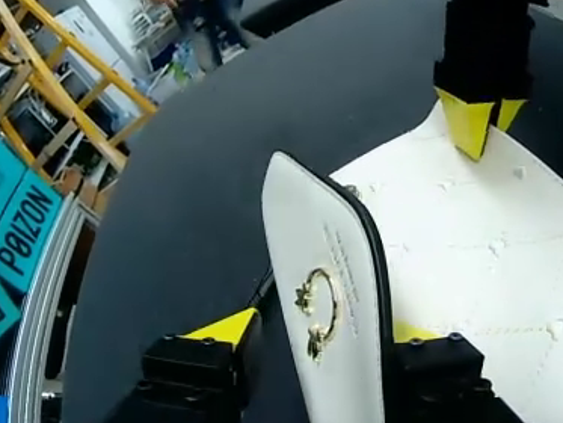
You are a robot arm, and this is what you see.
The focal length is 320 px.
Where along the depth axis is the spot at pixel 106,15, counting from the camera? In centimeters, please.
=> It's roughly 371 cm from the lens.
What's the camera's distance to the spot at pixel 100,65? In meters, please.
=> The camera is 1.41 m from the spot at pixel 100,65.
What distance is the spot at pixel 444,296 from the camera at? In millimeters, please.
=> Its depth is about 139 mm.
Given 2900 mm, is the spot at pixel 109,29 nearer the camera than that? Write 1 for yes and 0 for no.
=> 0
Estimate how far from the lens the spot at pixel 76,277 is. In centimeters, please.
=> 101 cm or so.
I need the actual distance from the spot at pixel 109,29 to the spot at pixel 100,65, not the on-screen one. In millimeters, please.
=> Roughly 3494 mm.
